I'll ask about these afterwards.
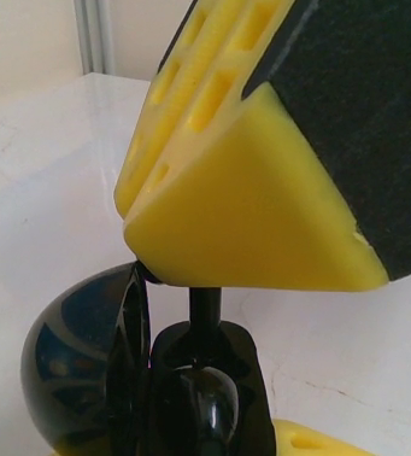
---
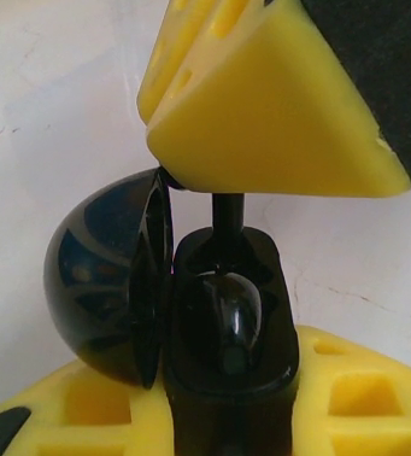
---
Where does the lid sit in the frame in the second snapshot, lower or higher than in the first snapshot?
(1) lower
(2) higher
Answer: 2
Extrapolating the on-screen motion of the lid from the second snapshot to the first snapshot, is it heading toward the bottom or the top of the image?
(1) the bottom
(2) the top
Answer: 1
